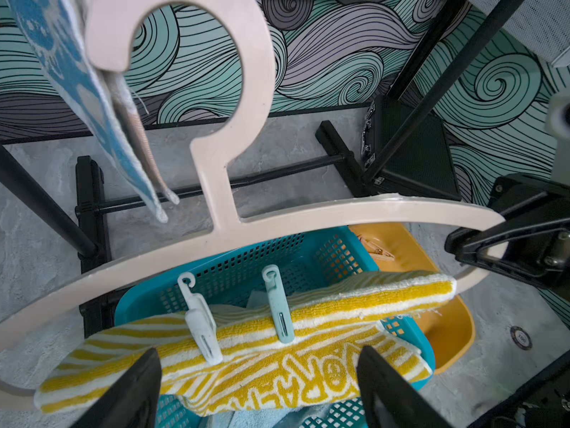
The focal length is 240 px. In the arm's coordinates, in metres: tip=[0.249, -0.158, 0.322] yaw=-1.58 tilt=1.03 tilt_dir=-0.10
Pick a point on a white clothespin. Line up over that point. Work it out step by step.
White clothespin: at (201, 323)
Spot straight below the gripper: (231, 369)
Gap right in the image ≈ -0.029 m
Gap up in the image ≈ 0.026 m
Image right, in the arm's axes = (cos(yaw), sin(yaw)) = (cos(-1.58), sin(-1.58)) = (-0.009, -1.000)
Image up, in the arm's axes = (-sin(yaw), cos(yaw)) = (1.000, -0.009)
Move = gap right × image right + gap up × image up = -0.029 × (-0.009, -1.000) + 0.026 × (1.000, -0.009) = (0.026, 0.029) m
Goal = tip + move = (0.249, -0.158) + (0.026, 0.029) = (0.275, -0.129) m
Distance to move = √(0.026² + 0.029²) = 0.039 m
Lined up already (within 0.02 m)? 0.039 ≥ 0.02, so no
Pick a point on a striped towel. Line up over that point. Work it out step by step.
Striped towel: at (269, 373)
Spot straight below the gripper: (231, 369)
Gap right in the image ≈ 0.039 m
Gap up in the image ≈ -0.004 m
Image right, in the arm's axes = (cos(yaw), sin(yaw)) = (cos(-1.58), sin(-1.58)) = (-0.009, -1.000)
Image up, in the arm's axes = (-sin(yaw), cos(yaw)) = (1.000, -0.009)
Move = gap right × image right + gap up × image up = 0.039 × (-0.009, -1.000) + (-0.004) × (1.000, -0.009) = (-0.004, -0.039) m
Goal = tip + move = (0.249, -0.158) + (-0.004, -0.039) = (0.245, -0.197) m
Distance to move = √((-0.004)² + (-0.039)²) = 0.039 m
Lined up already (within 0.02 m)? 0.039 ≥ 0.02, so no
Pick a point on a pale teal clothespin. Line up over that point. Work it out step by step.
Pale teal clothespin: at (269, 272)
Spot straight below the gripper: (231, 369)
Gap right in the image ≈ 0.018 m
Gap up in the image ≈ 0.054 m
Image right, in the arm's axes = (cos(yaw), sin(yaw)) = (cos(-1.58), sin(-1.58)) = (-0.009, -1.000)
Image up, in the arm's axes = (-sin(yaw), cos(yaw)) = (1.000, -0.009)
Move = gap right × image right + gap up × image up = 0.018 × (-0.009, -1.000) + 0.054 × (1.000, -0.009) = (0.054, -0.018) m
Goal = tip + move = (0.249, -0.158) + (0.054, -0.018) = (0.303, -0.176) m
Distance to move = √(0.054² + (-0.018)²) = 0.057 m
Lined up already (within 0.02 m)? 0.057 ≥ 0.02, so no
